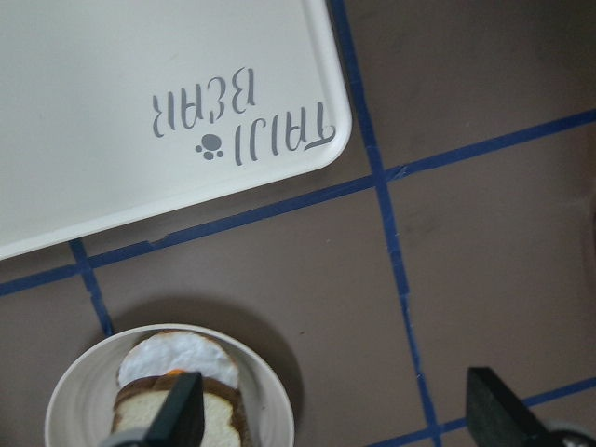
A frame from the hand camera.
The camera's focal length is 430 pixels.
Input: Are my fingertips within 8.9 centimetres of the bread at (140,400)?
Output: no
